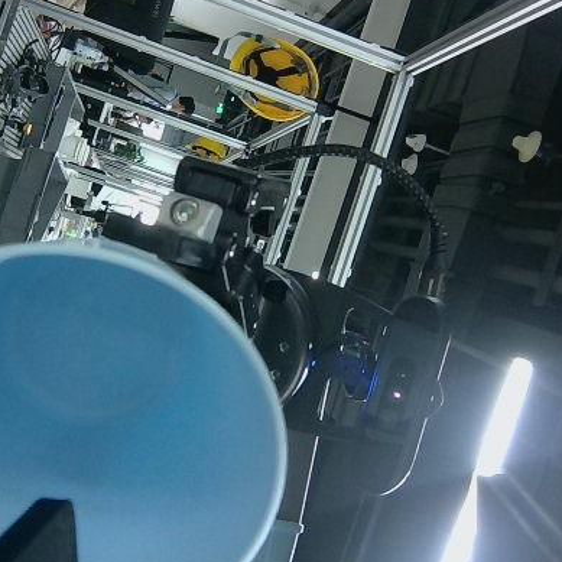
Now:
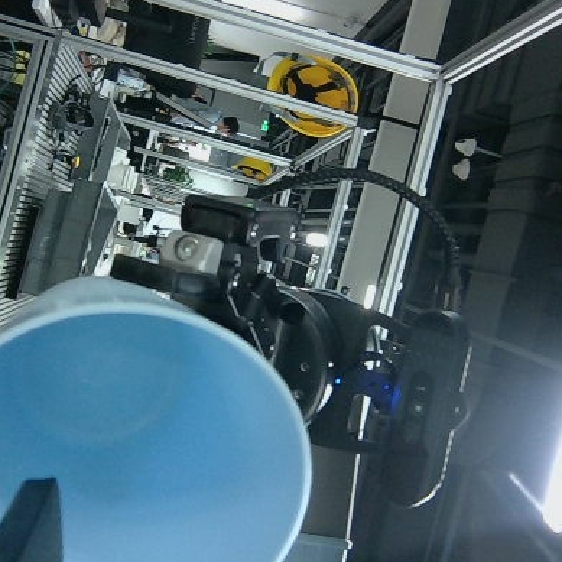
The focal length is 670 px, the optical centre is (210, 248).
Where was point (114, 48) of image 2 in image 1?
[75, 14]
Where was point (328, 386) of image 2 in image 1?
[305, 368]
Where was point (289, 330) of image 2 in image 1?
[269, 307]
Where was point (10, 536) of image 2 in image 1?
on the gripper
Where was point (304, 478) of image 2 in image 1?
moved
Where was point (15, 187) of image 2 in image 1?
out of view
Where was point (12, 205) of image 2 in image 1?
out of view
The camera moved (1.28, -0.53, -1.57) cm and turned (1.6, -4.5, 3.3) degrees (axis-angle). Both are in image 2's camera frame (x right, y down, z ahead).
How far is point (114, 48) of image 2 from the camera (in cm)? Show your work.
Same point in image 1: (75, 14)
Lens distortion: small
Corrected for the turn = (75, 14) rotated by (-1.6, 4.5, -3.3) degrees = (118, 44)
Parallax in x = 118 - 114 = 4 px, too small to triangulate
Depth by eye ~ 199.8 cm
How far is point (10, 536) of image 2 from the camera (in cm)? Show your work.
Same point in image 1: it moves with the camera, so can't triangulate
Depth by eye ~ 11.9 cm
